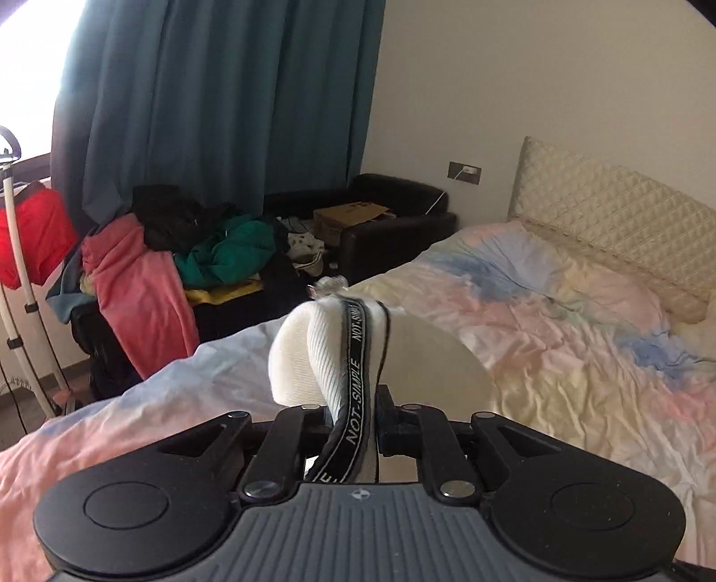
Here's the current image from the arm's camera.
So how far away from us is point (362,98) in this picture?
=> The camera is separated from point (362,98) by 1648mm.
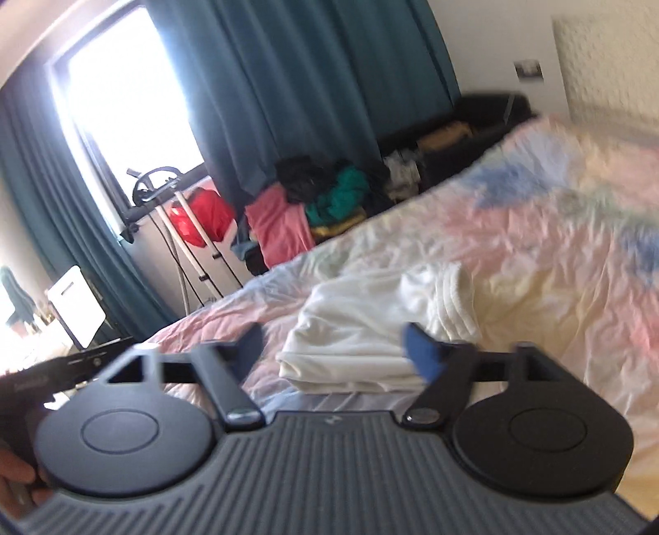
So how far away from us is point (148,290) in this picture?
=> The camera is separated from point (148,290) by 1719mm.
